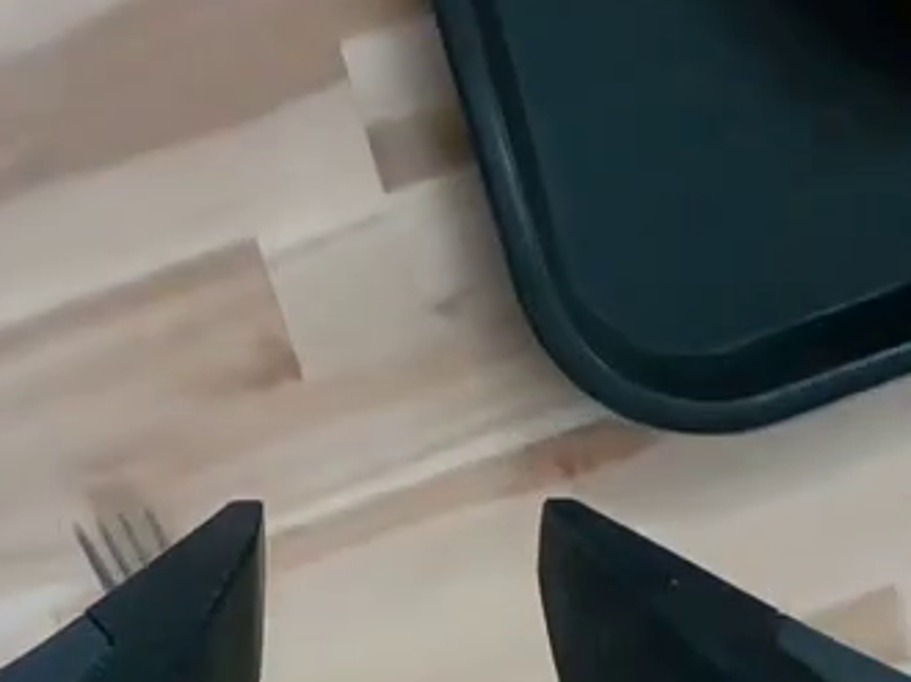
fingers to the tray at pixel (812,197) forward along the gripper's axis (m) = 0.183
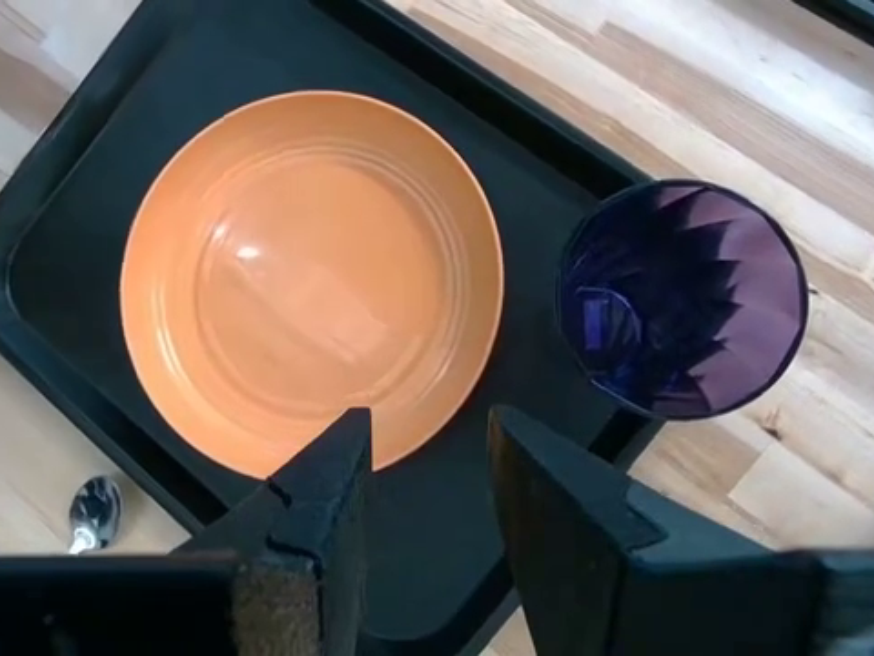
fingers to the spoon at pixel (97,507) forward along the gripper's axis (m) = 0.238
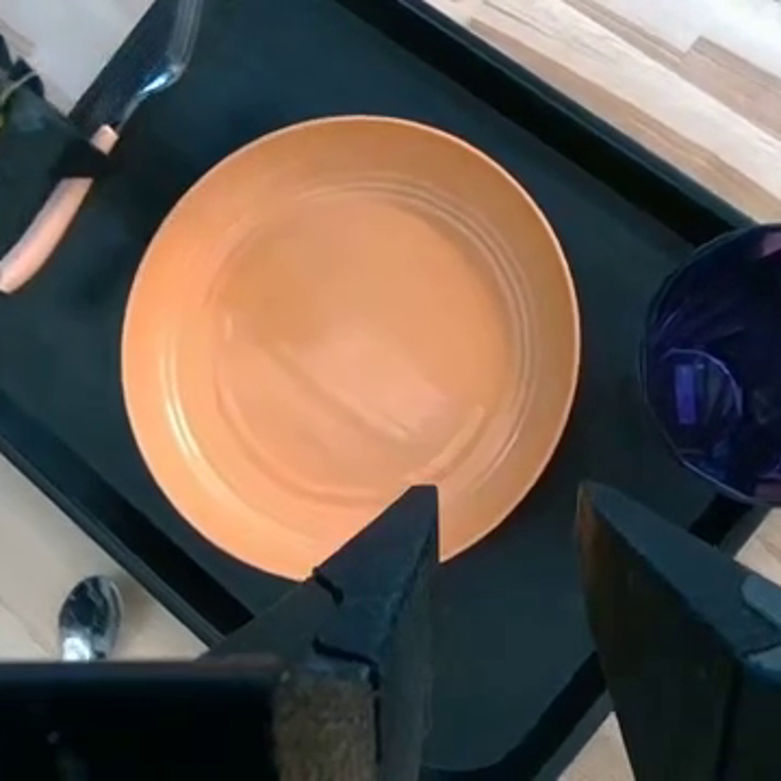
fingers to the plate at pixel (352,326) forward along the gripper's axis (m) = 0.296
